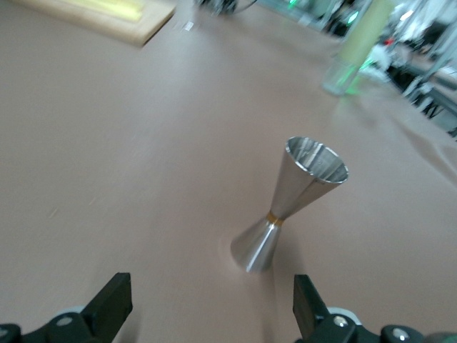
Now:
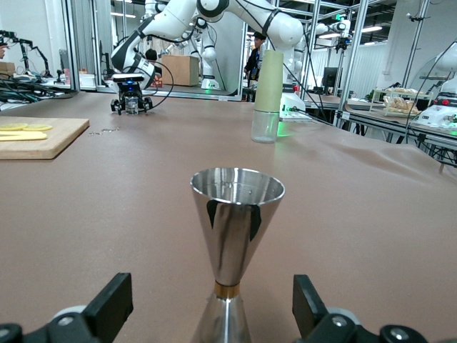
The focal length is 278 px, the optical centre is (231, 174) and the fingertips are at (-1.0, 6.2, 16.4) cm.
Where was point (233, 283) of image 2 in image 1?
[281, 218]
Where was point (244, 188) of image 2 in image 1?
[320, 161]
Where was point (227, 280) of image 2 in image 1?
[278, 214]
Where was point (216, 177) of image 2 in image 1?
[303, 144]
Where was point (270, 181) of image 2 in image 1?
[341, 165]
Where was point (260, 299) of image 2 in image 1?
[288, 235]
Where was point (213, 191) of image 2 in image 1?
[296, 153]
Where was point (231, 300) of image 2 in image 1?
[274, 227]
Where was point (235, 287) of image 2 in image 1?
[280, 221]
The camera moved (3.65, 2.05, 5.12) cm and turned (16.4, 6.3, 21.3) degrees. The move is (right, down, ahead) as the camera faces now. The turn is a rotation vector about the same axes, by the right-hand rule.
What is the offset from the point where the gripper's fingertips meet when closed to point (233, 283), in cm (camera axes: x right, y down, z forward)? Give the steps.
Same point in image 1: (281, 218)
Lens distortion: small
With the camera's turn undone = (281, 218) rotated by (-16.4, -6.3, -21.3) degrees = (282, 285)
Shift in x = 282 - 233 = 49 px
Pixels from centre = 282 - 231 = 51 px
Depth = (focal length * move right - pixels from centre * move ahead) / shift = (278 * 3.65 - 51 * 5.12) / 49 = (1014.7 - 261.12) / 49 = 753.58 / 49 = 15.4 cm
Right of the camera = (x - centre x) * depth / focal length = (233 - 231) * 15.4 / 278 = 0.1 cm
Down from the camera = (y - centre y) * depth / focal length = (283 - 174) * 15.4 / 278 = 6.0 cm
Offset = (right, down, depth) - fingertips = (0.1, 6.0, 15.4) - (-1.0, 6.2, 16.4) = (1.1, -0.2, -1.0) cm
Between the fingers? yes
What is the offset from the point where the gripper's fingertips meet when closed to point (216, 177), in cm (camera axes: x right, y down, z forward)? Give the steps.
Same point in image 1: (303, 144)
Lens distortion: small
With the camera's turn undone = (303, 144) rotated by (-16.4, -6.3, -21.3) degrees = (271, 204)
Shift in x = 271 - 216 = 55 px
Pixels from centre = 271 - 231 = 40 px
Depth = (focal length * move right - pixels from centre * move ahead) / shift = (278 * 3.65 - 40 * 5.12) / 55 = (1014.7 - 204.8) / 55 = 809.9 / 55 = 14.7 cm
Right of the camera = (x - centre x) * depth / focal length = (216 - 231) * 14.7 / 278 = -0.8 cm
Down from the camera = (y - centre y) * depth / focal length = (177 - 174) * 14.7 / 278 = 0.2 cm
Offset = (right, down, depth) - fingertips = (-0.8, 0.2, 14.7) - (-1.0, 6.2, 16.4) = (0.2, -6.0, -1.7) cm
Between the fingers? no
